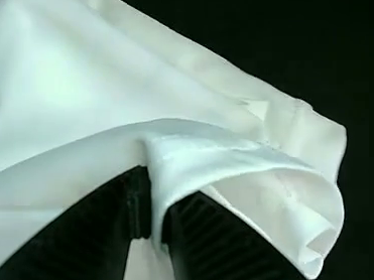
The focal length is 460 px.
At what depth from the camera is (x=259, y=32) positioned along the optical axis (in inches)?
8.83

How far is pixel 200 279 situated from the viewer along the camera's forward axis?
0.295 feet

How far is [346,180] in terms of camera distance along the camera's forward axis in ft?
0.775

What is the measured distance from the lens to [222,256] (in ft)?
0.314

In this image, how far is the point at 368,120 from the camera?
23.4 centimetres

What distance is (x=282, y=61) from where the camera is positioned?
227 millimetres

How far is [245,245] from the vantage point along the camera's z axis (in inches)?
3.91

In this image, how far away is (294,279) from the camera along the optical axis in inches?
3.52

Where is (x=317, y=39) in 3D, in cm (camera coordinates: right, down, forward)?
(6.4, -5.0, 22.7)

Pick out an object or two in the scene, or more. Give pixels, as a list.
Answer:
- white shirt (66, 99)
